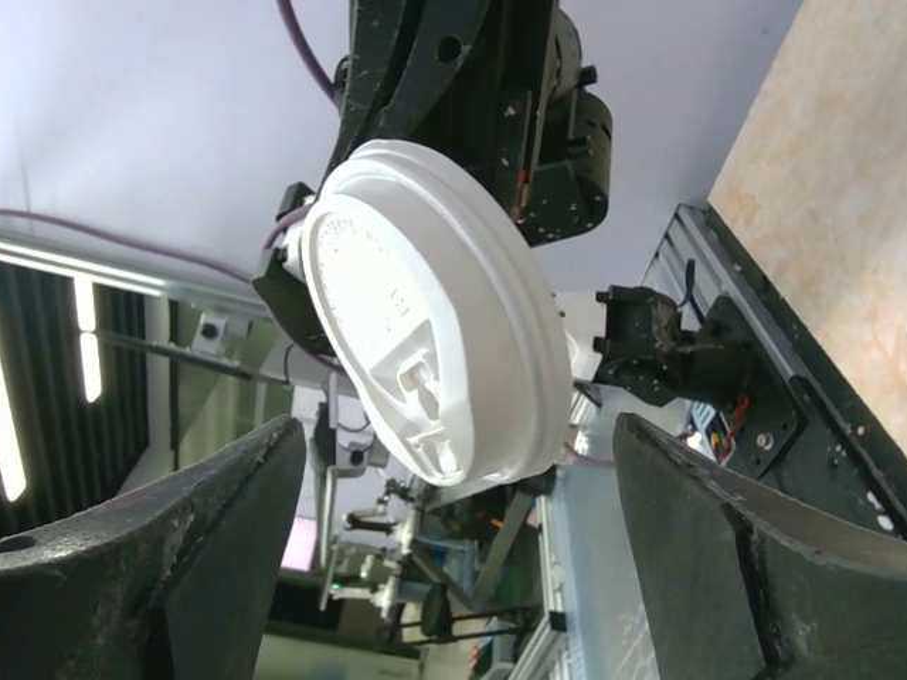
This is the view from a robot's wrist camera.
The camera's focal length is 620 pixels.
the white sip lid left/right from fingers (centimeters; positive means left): 0.6
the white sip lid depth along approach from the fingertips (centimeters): 0.8
